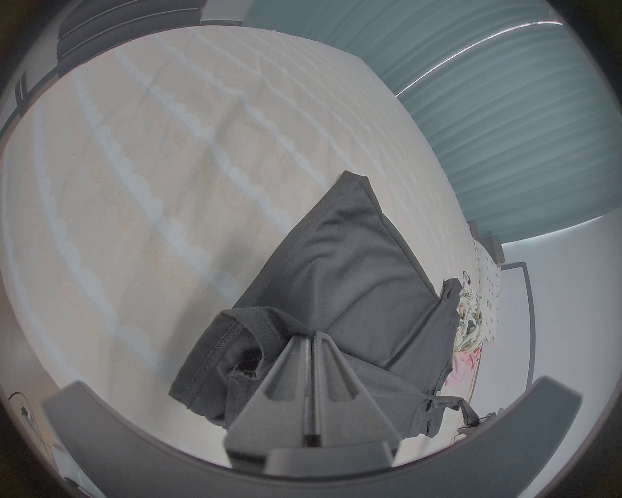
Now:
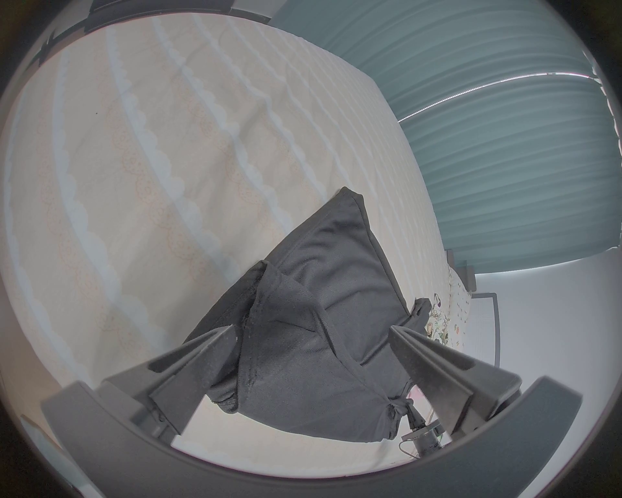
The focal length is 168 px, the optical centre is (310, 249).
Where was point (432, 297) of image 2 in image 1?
[460, 275]
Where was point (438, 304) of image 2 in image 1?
[468, 282]
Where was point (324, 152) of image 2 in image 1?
[316, 137]
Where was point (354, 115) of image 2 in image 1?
[345, 95]
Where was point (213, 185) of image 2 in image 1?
[195, 197]
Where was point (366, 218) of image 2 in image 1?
[375, 201]
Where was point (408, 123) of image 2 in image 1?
[407, 94]
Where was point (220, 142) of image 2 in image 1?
[196, 150]
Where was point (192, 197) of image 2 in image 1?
[174, 215]
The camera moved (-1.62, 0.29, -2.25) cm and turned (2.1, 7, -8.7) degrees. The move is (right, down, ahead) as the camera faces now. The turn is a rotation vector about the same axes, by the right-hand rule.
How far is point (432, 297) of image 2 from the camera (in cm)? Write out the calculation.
Match in image 1: (460, 275)
Lens distortion: too large to triangulate
Depth ~ 63.4 cm
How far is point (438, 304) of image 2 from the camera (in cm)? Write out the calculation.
Match in image 1: (468, 282)
Lens distortion: too large to triangulate
Depth ~ 68.3 cm
